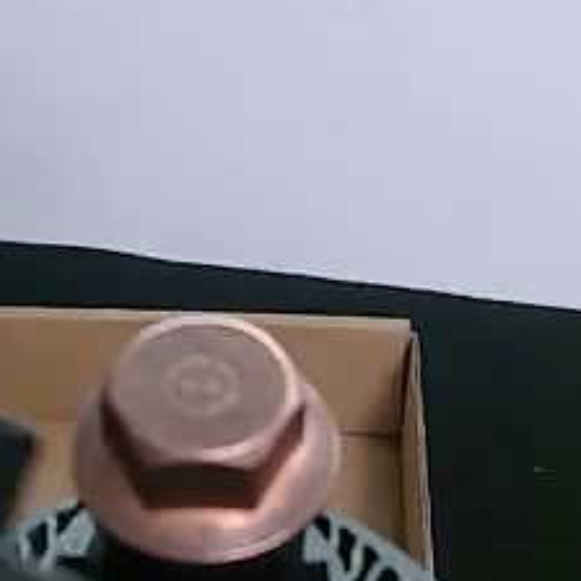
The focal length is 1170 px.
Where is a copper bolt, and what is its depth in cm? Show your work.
Pixel: (206, 447)
Opposite edges: (118, 363), (290, 535)
Size in pixels = √((290 − 118)² + (535 − 363)²) = 243 px
Physical size ≈ 2.2 cm
Depth = focal length × physical size / size in pixels = 1170 × 2.2 / 243 = 10.6 cm
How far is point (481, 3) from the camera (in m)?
0.403
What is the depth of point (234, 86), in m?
0.439
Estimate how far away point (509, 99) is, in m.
0.415
